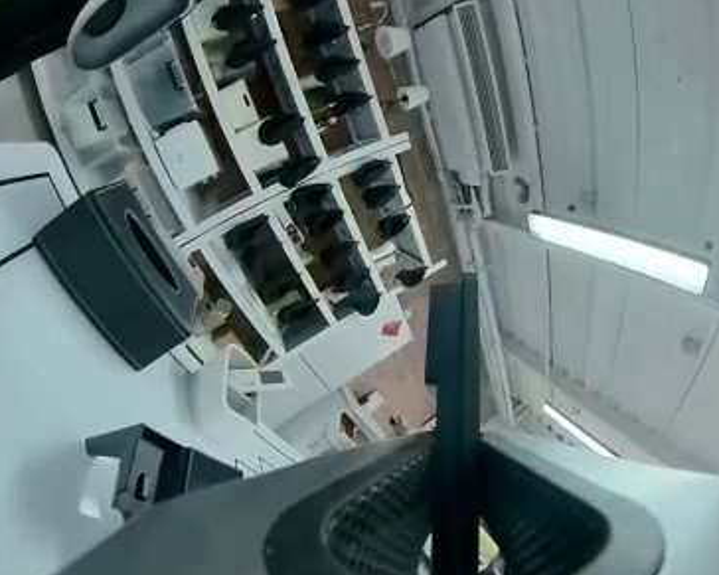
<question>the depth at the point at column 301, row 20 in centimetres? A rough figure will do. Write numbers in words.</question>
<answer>one hundred sixty-six centimetres</answer>
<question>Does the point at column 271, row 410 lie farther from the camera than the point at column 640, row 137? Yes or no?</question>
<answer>yes</answer>
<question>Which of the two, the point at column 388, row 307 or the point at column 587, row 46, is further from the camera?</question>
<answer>the point at column 388, row 307</answer>
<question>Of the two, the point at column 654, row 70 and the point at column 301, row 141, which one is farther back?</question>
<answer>the point at column 301, row 141</answer>
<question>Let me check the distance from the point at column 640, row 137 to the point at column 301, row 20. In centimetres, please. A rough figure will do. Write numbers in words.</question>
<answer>two hundred thirty centimetres</answer>
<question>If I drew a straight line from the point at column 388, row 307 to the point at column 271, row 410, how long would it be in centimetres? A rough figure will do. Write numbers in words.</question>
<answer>one hundred twenty-nine centimetres</answer>
